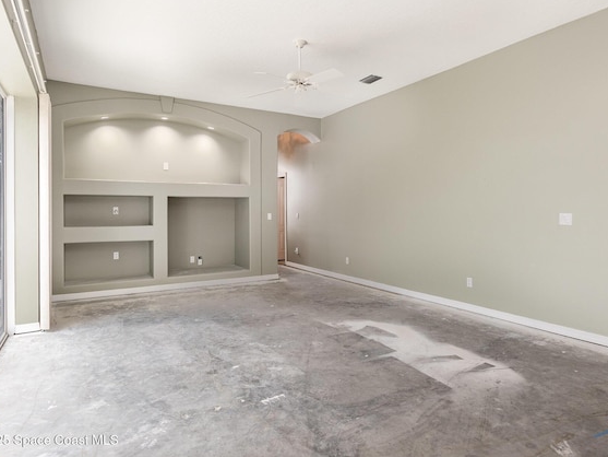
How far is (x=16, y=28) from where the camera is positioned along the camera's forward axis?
9.07ft

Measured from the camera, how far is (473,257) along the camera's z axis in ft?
15.5

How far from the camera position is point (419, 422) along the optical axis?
90.2 inches

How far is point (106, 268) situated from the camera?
6261mm

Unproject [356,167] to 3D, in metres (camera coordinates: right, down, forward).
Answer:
(0.90, -1.03, 6.64)

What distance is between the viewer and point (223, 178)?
7.17 metres

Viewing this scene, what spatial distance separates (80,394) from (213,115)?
4882 mm

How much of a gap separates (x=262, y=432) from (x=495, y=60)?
449 cm

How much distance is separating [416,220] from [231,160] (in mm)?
3573

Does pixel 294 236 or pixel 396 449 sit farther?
pixel 294 236

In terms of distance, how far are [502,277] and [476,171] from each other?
130 cm

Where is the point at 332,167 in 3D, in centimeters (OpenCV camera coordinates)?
(53, -112, 723)

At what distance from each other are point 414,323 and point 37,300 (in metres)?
4.00

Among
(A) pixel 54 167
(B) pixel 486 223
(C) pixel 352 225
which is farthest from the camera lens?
(C) pixel 352 225

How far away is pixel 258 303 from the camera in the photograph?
5318 millimetres

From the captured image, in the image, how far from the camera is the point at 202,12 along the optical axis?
364 centimetres

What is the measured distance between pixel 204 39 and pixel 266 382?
11.4 ft

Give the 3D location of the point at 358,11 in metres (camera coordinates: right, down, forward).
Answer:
(0.50, -1.98, 3.56)

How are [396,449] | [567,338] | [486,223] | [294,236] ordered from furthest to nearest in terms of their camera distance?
[294,236]
[486,223]
[567,338]
[396,449]

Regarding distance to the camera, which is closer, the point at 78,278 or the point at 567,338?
the point at 567,338

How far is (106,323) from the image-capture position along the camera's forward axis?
14.6 feet

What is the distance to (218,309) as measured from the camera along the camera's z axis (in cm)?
498

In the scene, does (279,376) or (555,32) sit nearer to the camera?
(279,376)
